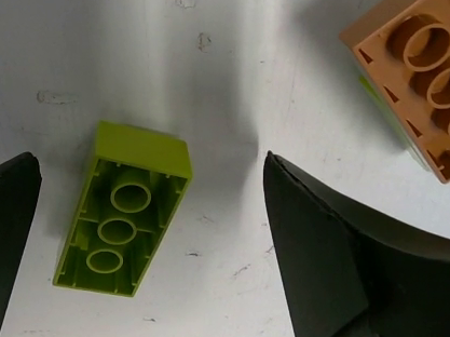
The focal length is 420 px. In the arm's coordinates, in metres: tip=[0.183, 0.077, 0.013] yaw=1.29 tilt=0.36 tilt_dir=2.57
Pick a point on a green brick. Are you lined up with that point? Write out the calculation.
Green brick: at (140, 169)
Where the gripper would land: (150, 162)
Offset right in the picture: about -0.004 m
Offset up in the picture: about 0.006 m
Picture right, in the arm's axes = (cos(yaw), sin(yaw)) = (cos(1.29), sin(1.29)) = (0.277, 0.961)
Picture up, in the arm's axes = (-sin(yaw), cos(yaw)) = (-0.961, 0.277)
Move = offset right * picture right + offset up * picture up = -0.004 * (0.277, 0.961) + 0.006 * (-0.961, 0.277) = (-0.007, -0.002) m
New position = tip + move = (0.183, 0.077) + (-0.007, -0.002) = (0.176, 0.075) m
Distance to move = sqrt((-0.007)^2 + (-0.002)^2) = 0.007 m
Lined up (within 0.02 m)? 0.007 < 0.02, so yes
